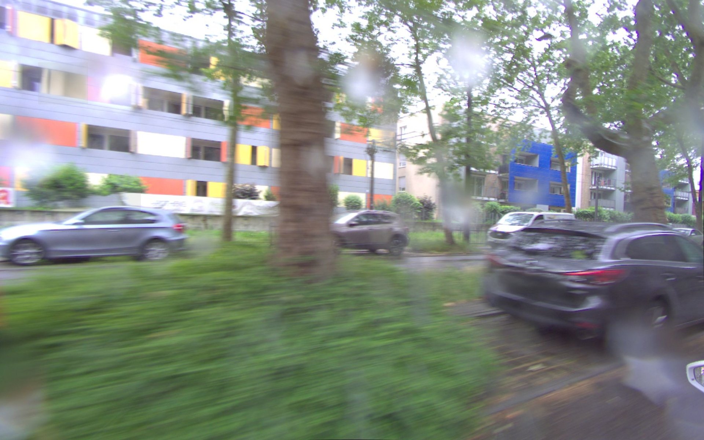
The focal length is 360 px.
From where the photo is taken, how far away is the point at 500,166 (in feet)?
131

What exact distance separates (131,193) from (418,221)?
1950cm

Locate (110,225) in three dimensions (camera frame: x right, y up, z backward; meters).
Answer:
(-6.23, -0.07, -9.22)

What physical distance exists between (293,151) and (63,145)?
945 inches

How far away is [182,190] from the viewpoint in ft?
79.6

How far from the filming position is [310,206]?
153 inches

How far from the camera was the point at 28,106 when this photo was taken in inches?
796

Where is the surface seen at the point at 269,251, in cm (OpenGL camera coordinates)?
(-95, -31, -402)

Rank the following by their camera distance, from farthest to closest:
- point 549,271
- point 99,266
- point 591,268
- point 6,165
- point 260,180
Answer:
point 260,180 > point 6,165 > point 99,266 > point 549,271 > point 591,268

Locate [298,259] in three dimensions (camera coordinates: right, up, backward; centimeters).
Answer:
(-60, -37, -384)

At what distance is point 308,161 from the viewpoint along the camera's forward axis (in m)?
3.86

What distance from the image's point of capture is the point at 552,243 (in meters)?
4.13

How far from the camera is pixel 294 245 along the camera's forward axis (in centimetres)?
386

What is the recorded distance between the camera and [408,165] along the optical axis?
39.9 m

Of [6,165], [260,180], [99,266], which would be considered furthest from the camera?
[260,180]

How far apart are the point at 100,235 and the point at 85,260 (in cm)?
71

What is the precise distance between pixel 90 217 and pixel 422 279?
8.47 metres

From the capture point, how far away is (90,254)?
9.43 m

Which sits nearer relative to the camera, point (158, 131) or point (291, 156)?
point (291, 156)

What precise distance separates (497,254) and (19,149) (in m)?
26.1

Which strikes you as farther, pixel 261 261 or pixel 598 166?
pixel 598 166

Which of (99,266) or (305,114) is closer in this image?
(305,114)

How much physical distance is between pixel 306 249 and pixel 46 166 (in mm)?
21365
